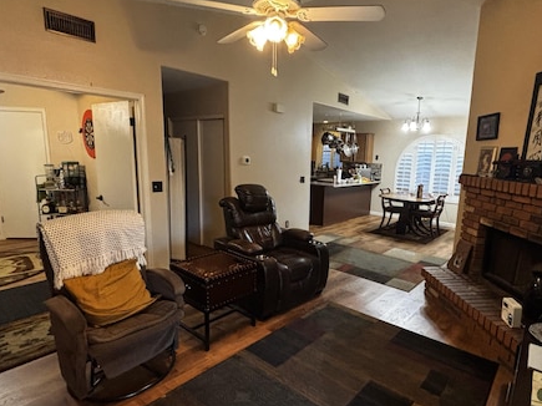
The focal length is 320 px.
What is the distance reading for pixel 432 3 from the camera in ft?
10.1

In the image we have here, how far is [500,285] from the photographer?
2616mm

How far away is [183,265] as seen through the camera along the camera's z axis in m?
2.60

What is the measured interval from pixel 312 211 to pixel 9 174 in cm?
503

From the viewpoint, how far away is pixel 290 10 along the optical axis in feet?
6.57

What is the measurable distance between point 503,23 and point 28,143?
21.4 feet

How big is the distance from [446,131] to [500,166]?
458cm

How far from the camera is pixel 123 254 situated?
2.36 m

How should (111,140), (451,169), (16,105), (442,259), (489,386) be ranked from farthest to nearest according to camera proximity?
(451,169) > (16,105) > (442,259) > (111,140) > (489,386)

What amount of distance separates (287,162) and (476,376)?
11.9 ft

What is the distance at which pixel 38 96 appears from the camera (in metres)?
5.41

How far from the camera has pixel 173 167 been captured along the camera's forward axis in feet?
14.0

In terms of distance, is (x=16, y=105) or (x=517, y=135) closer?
(x=517, y=135)

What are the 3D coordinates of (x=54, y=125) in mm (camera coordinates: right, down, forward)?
(-3402, -1232, 5525)

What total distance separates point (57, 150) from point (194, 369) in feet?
16.0

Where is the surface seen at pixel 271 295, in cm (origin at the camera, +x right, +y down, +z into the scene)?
(2, 80, 273)

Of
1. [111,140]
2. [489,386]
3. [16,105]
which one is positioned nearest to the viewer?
[489,386]

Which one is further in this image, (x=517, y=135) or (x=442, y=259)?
(x=442, y=259)

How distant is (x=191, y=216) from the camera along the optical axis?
204 inches

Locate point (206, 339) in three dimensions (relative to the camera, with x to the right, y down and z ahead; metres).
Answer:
(-0.47, 1.02, 2.42)

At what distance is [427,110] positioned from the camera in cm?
643

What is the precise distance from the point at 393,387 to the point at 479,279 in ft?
5.14

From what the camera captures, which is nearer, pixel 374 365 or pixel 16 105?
pixel 374 365
